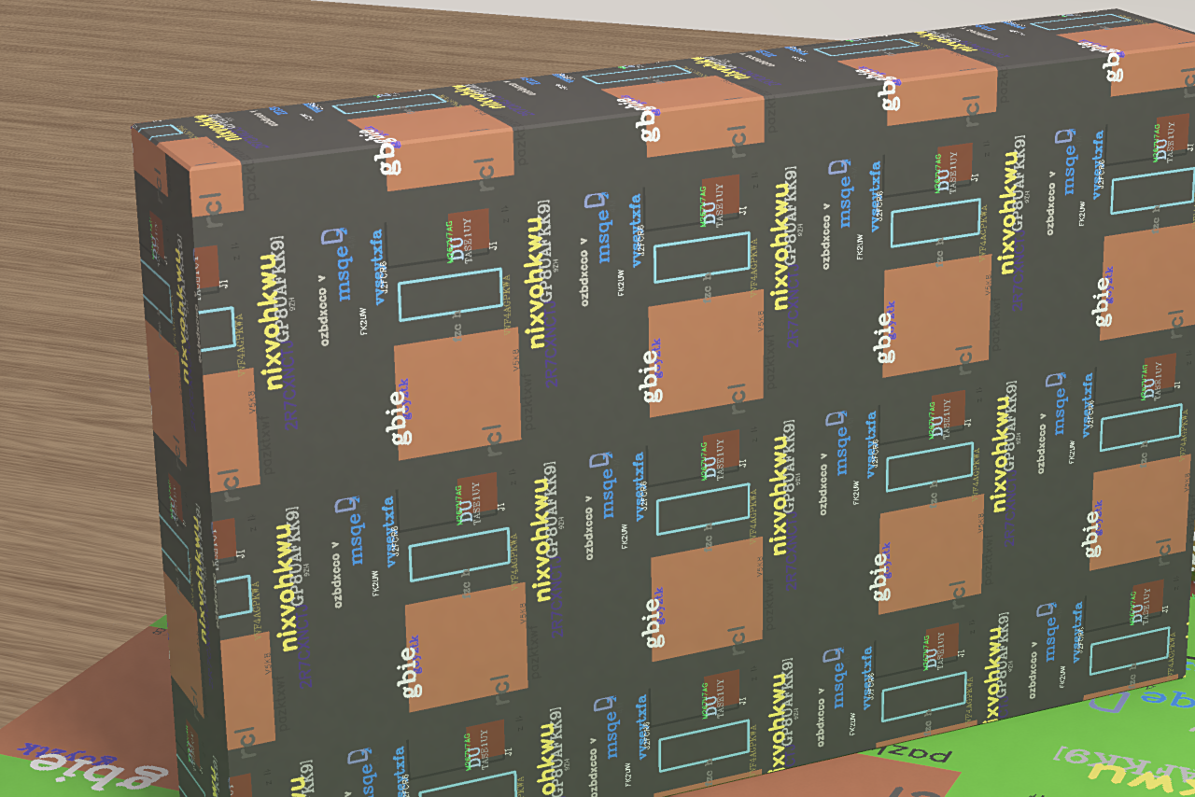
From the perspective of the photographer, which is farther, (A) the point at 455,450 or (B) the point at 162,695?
(B) the point at 162,695

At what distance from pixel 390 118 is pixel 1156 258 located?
234 mm

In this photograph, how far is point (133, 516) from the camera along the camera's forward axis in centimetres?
328.3

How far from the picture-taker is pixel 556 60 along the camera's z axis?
555.4 centimetres

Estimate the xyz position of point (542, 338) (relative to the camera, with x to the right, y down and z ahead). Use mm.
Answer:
(-14, -16, 736)

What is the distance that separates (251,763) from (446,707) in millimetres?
55

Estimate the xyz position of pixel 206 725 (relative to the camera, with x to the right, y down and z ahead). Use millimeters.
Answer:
(-104, 87, 750)

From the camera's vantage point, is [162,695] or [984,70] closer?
[984,70]

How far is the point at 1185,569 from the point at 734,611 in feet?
0.506

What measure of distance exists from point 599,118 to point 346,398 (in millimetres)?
97

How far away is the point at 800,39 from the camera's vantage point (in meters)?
5.698

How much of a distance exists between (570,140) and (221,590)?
0.478ft

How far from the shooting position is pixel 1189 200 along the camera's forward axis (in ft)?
2.663

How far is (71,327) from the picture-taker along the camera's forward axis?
397.2cm

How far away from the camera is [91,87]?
539.6cm

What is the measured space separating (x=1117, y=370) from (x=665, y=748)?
17.2cm

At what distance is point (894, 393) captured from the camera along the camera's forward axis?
0.788 m

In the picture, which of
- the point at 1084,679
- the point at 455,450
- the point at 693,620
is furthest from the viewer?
the point at 1084,679

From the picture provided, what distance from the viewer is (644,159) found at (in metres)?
0.733

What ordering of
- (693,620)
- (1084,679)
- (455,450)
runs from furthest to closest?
(1084,679) → (693,620) → (455,450)

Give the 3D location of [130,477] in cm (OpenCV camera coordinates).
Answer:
(-56.5, 9.5, 340.4)

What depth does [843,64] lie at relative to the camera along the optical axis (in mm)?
777
